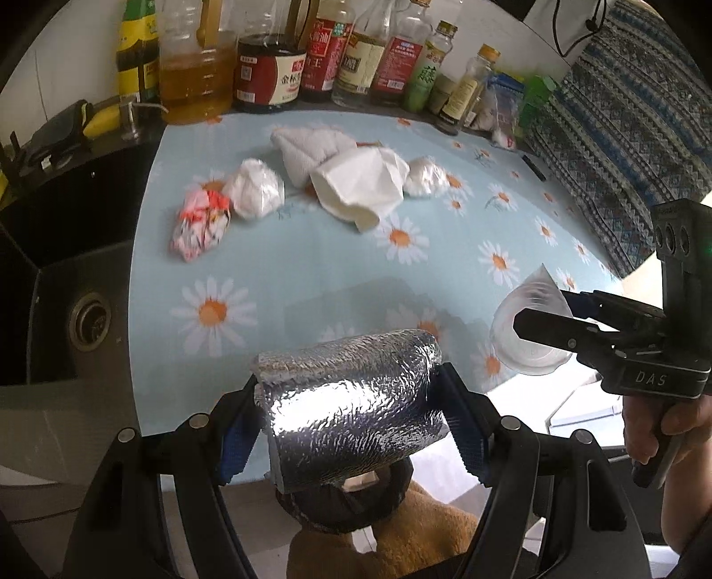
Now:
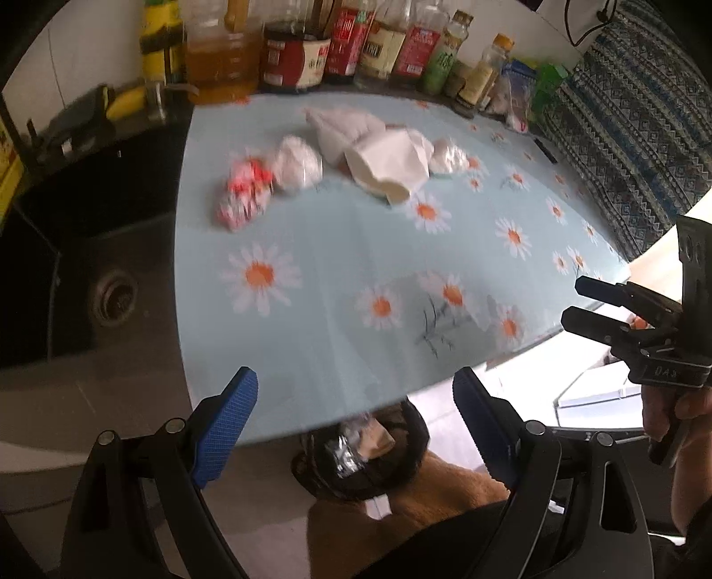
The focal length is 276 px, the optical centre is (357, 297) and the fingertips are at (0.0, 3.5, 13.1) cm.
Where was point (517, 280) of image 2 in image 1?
[501, 311]
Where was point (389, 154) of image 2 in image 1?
[358, 175]
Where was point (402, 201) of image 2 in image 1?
[372, 226]
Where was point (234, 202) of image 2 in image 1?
[186, 233]
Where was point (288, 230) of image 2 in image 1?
[246, 261]
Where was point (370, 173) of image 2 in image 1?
[337, 197]
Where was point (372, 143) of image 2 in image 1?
[339, 164]
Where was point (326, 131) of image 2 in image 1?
[291, 151]
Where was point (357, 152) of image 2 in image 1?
[321, 175]
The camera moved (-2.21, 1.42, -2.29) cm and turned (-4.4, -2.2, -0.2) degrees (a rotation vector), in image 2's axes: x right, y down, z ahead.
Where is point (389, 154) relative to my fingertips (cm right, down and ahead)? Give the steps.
Match in image 1: (358, 175)
Lens distortion: too large to triangulate
Estimated depth: about 25.2 cm
Right of the camera: about 3.2 cm
Down from the camera: about -14.5 cm
From the fingertips = (right, down, depth) - fingertips = (3.2, -14.5, 25.2) - (0.0, 3.5, 13.1) = (3.2, -18.0, 12.1) cm
Would closing now pinch that exact spot? no
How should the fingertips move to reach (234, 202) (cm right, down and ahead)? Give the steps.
Match in image 1: (186, 233)
Lens distortion: too large to triangulate
Estimated depth: about 19.9 cm
Right of the camera: about -10.0 cm
Down from the camera: about -7.7 cm
From the fingertips = (right, down, depth) - fingertips = (-10.0, -7.7, 19.9) - (0.0, 3.5, 13.1) = (-10.0, -11.2, 6.8) cm
Would closing now pinch that exact spot? no
